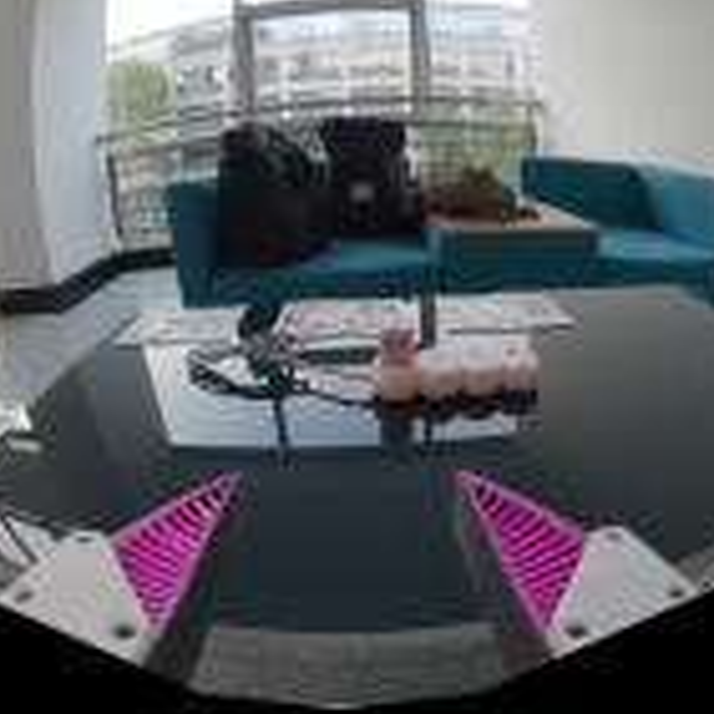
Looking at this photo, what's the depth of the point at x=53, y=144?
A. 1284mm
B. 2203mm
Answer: B
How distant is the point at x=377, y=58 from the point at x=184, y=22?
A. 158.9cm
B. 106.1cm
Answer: A
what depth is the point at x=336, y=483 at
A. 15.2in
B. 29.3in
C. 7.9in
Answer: A
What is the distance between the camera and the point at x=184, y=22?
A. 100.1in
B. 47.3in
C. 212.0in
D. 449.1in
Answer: A
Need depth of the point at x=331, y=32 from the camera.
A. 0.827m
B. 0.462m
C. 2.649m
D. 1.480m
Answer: C
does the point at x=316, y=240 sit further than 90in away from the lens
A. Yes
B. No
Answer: B
